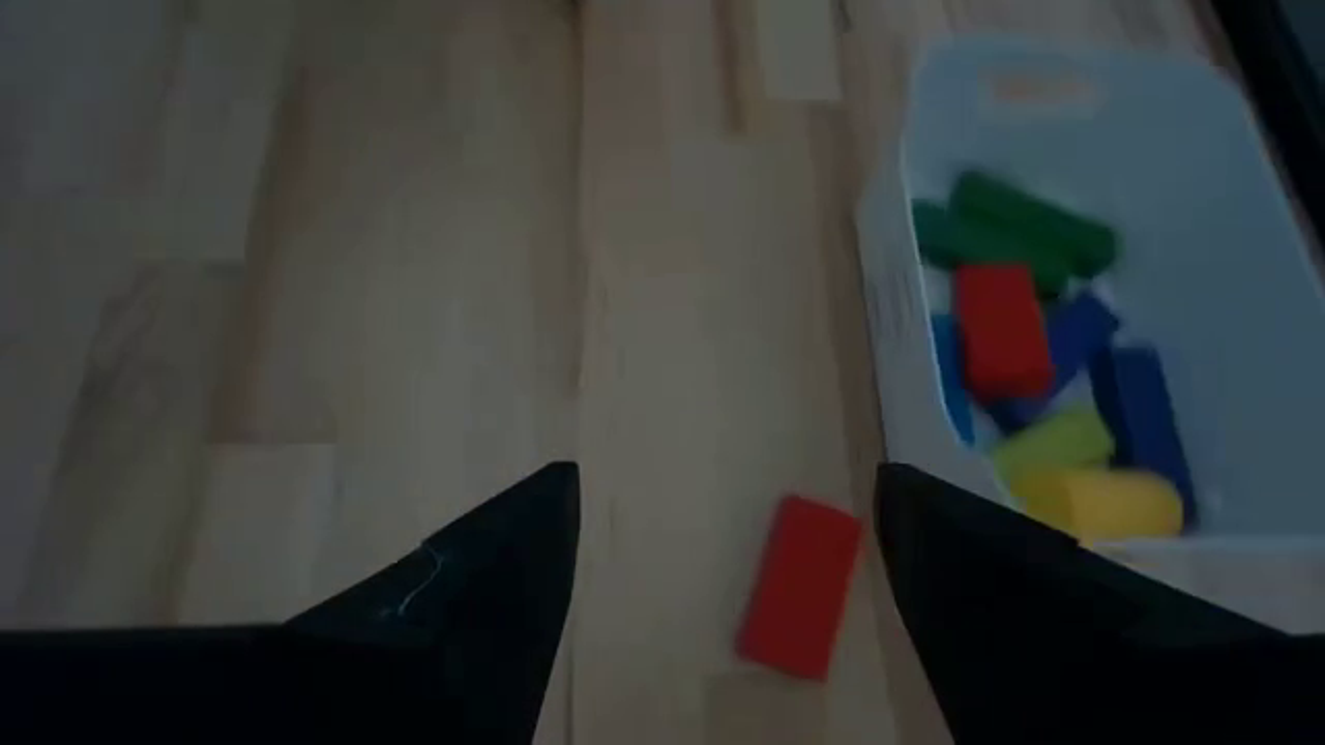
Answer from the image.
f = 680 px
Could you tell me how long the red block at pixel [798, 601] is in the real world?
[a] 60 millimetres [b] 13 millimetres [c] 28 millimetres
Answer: [a] 60 millimetres
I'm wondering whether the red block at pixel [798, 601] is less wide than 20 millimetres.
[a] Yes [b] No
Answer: [b] No
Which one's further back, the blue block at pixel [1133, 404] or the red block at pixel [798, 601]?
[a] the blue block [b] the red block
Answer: [a] the blue block
